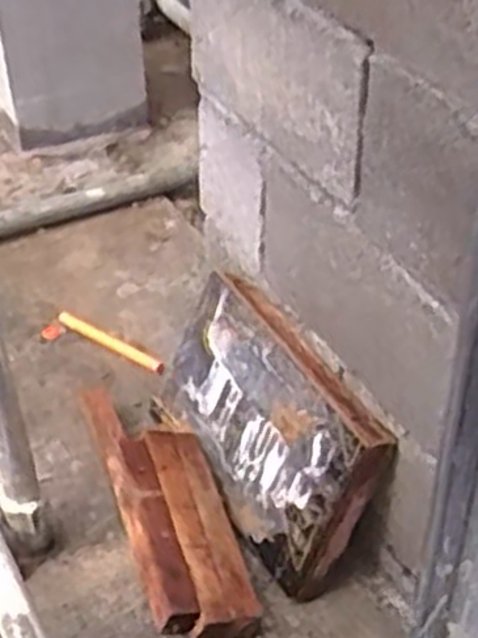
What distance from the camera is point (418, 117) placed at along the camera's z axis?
2.959 ft

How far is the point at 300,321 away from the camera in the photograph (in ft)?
4.214

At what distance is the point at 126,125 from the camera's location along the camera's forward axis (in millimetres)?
2302

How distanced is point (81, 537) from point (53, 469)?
14.5 centimetres

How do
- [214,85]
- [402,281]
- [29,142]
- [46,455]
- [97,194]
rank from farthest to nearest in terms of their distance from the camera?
1. [29,142]
2. [97,194]
3. [46,455]
4. [214,85]
5. [402,281]

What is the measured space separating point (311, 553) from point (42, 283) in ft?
3.042

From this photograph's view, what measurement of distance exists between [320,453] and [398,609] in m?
0.238

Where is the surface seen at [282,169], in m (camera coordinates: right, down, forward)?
(0.054, -0.179, 1.191)

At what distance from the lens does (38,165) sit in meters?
2.166

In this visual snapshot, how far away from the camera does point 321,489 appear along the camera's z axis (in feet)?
3.785

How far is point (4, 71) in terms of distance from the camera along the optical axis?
210.0 centimetres

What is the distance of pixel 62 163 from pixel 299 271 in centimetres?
107.1

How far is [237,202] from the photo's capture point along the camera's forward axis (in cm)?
136.0

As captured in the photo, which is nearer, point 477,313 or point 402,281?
point 477,313

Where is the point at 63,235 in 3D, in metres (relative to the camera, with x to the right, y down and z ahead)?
(-0.352, -0.164, 1.971)

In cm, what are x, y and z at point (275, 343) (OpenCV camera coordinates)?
(4.9, 3.4, 126.6)

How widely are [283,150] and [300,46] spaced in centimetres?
14.0

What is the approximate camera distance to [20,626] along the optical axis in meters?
1.081

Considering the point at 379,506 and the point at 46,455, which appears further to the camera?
the point at 46,455

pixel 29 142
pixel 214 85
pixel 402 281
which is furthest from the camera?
pixel 29 142

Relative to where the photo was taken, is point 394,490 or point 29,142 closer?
point 394,490

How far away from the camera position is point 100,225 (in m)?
1.954

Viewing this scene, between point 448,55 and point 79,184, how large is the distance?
134.9 centimetres
